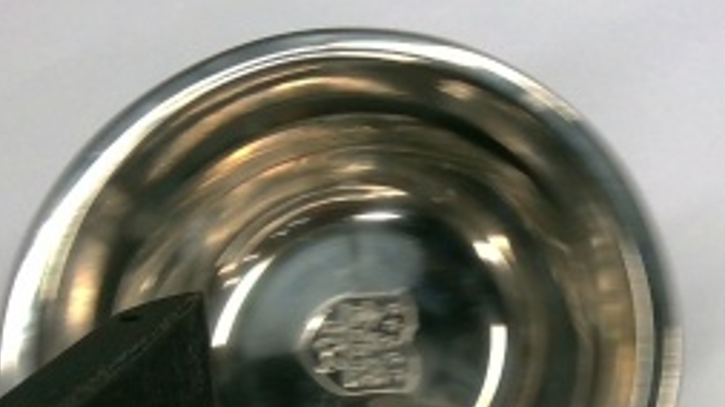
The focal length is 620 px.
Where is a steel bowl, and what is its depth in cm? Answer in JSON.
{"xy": [351, 179], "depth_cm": 17.4}
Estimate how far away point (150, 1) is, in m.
0.204
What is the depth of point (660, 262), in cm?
13.6
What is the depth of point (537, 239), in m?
0.164
